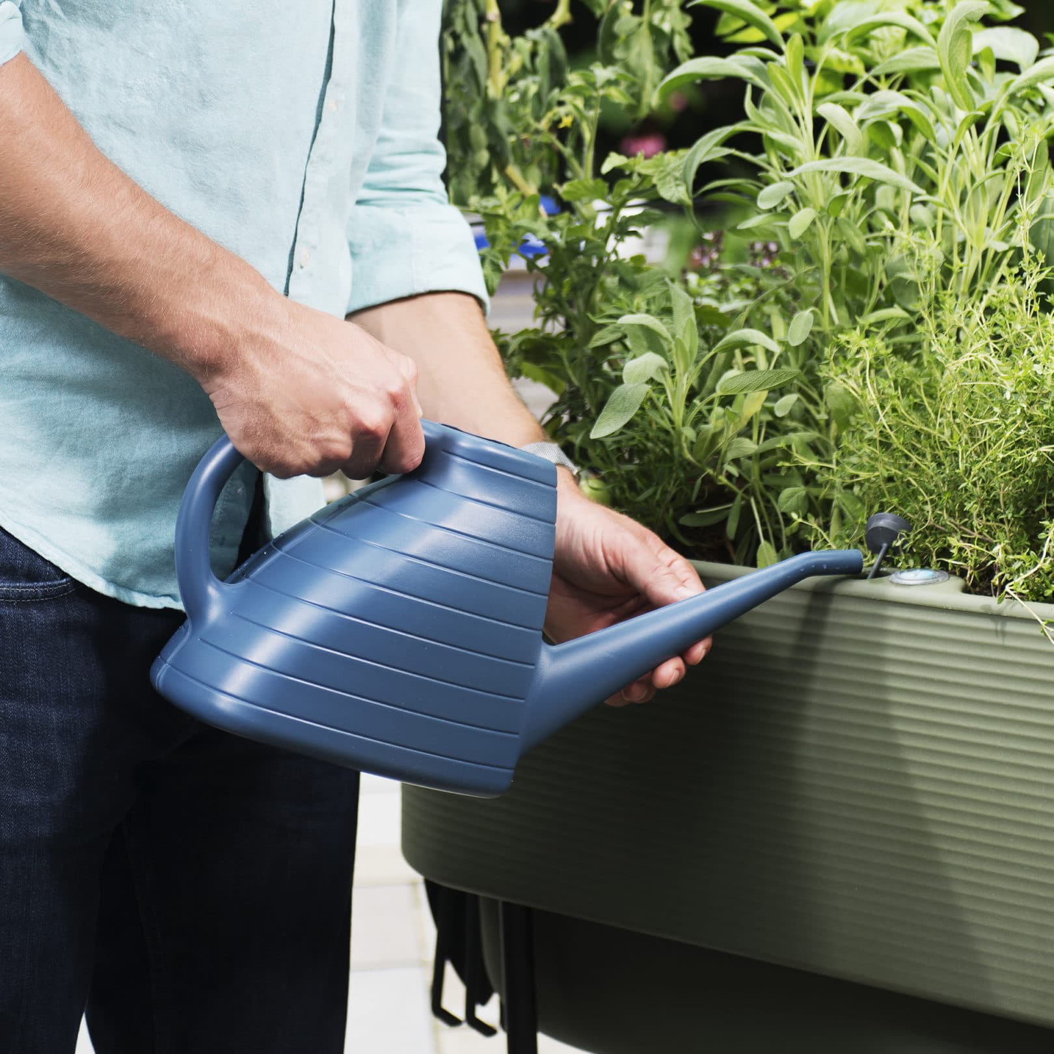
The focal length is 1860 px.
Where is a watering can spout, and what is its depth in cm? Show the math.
Location: (656, 641)
Edges: (529, 707), (855, 549)
Span in pixels = √((855 - 529)² + (707 - 549)²) = 362 px
True span ≈ 19.8 cm
Distance = focal length · true span / span in pixels = 1860 · 19.8 / 362 = 101.7 cm
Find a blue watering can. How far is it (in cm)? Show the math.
Location: (414, 621)
Edges: (177, 632), (857, 568)
Span in pixels = √((857 - 177)² + (632 - 568)²) = 683 px
True span ≈ 35.2 cm
Distance = focal length · true span / span in pixels = 1860 · 35.2 / 683 = 95.9 cm
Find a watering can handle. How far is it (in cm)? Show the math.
Location: (202, 522)
Edges: (176, 560), (433, 421)
Span in pixels = √((433 - 176)² + (560 - 421)²) = 292 px
True span ≈ 15.2 cm
Distance = focal length · true span / span in pixels = 1860 · 15.2 / 292 = 96.8 cm
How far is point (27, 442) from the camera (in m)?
1.03
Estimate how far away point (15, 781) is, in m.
1.04
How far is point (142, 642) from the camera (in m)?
1.07
